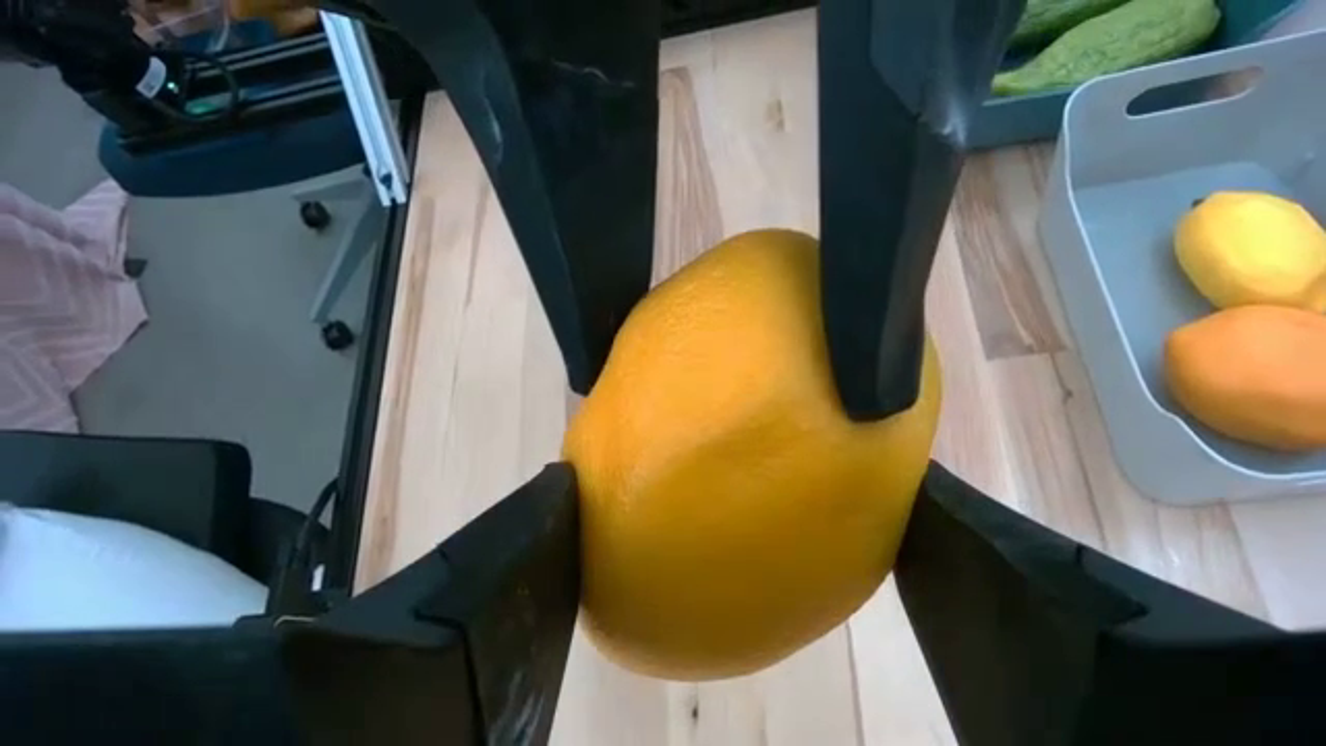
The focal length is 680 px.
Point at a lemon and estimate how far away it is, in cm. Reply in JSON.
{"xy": [748, 494], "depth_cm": 8.6}
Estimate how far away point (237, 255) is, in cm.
170.6
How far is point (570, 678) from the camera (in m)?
0.338
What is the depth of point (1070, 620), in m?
0.062
